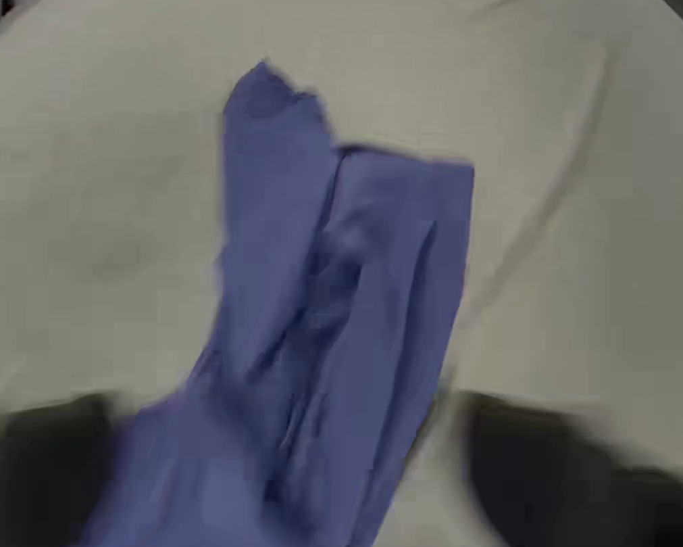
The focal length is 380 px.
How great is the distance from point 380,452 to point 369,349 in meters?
0.066

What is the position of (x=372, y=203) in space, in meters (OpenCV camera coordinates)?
(0.024, -0.053, 0.291)

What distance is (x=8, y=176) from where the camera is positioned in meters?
0.360

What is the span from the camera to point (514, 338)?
262 mm

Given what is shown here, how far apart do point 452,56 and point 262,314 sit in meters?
0.386

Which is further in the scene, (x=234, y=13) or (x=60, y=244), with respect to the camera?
(x=234, y=13)

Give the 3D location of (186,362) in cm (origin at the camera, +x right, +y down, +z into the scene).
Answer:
(-11.1, 6.7, 26.1)

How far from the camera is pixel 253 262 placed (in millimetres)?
274

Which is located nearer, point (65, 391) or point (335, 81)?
point (65, 391)

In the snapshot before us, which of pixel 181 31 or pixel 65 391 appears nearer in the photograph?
pixel 65 391

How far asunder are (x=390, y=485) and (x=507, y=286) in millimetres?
164

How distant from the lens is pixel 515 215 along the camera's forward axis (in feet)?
1.006

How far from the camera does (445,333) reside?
0.847 ft

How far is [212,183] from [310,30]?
0.287 m

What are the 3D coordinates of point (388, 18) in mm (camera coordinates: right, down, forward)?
(78, -355, 462)

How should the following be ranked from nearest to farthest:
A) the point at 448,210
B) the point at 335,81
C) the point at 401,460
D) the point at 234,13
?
the point at 401,460
the point at 448,210
the point at 335,81
the point at 234,13

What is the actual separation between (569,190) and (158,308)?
374 mm

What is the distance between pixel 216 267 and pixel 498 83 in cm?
36.6

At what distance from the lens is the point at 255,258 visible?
274 mm

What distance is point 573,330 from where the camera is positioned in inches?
10.30

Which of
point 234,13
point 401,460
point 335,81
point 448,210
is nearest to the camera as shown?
point 401,460

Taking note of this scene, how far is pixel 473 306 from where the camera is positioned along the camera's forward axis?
0.274m

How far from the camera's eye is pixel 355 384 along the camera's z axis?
235mm
